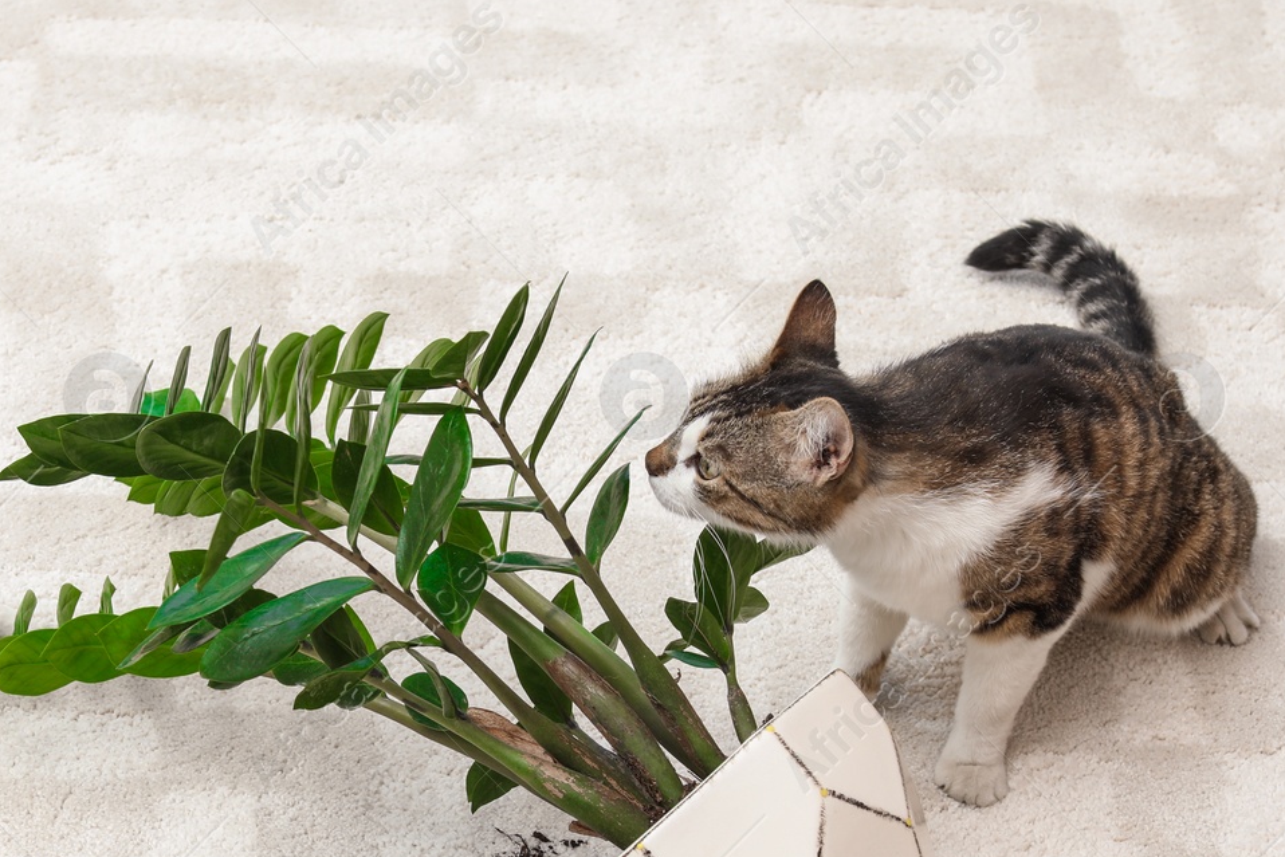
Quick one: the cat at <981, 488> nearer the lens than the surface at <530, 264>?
Yes
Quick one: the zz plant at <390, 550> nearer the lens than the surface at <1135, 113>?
Yes
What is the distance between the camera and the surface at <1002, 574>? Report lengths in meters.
1.252
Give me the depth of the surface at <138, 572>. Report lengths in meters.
1.493
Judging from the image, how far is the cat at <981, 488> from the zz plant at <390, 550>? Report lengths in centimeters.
32.5
